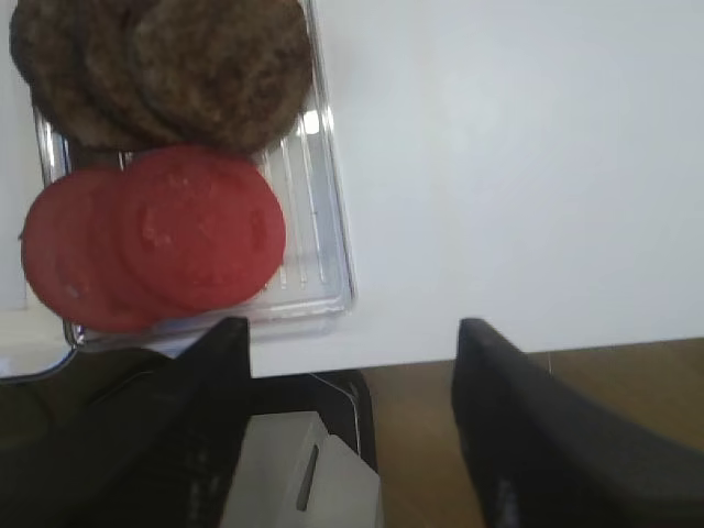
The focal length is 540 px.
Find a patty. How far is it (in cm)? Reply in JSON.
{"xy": [223, 66], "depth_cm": 25.2}
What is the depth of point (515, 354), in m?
0.10
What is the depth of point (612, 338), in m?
0.29
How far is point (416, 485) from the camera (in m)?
1.06
